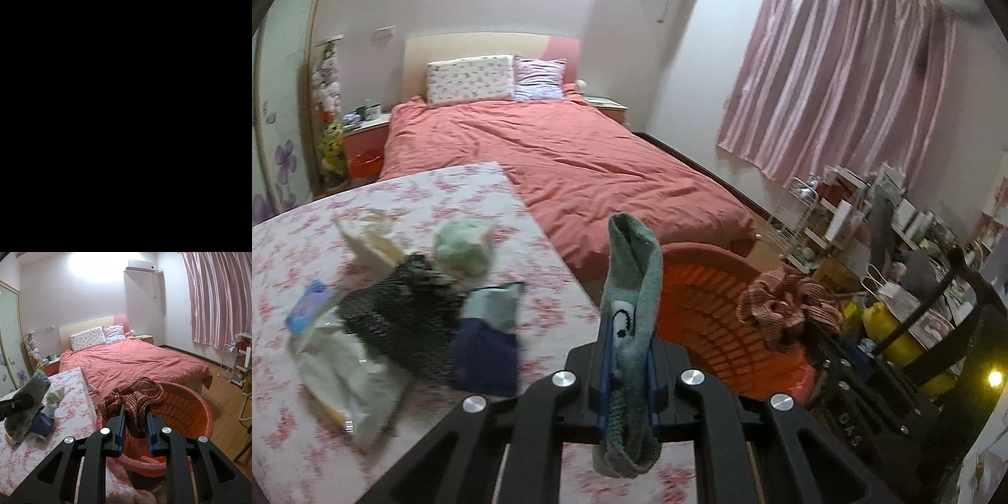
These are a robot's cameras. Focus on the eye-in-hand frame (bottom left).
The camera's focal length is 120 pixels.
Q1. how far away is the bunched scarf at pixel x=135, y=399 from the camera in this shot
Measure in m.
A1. 0.11

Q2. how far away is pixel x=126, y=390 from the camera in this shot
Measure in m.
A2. 0.13

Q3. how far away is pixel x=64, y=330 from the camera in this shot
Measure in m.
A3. 1.98

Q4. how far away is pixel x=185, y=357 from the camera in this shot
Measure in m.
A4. 1.13

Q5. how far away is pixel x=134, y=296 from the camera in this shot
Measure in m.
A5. 2.29

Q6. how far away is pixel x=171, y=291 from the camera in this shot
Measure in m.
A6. 2.17

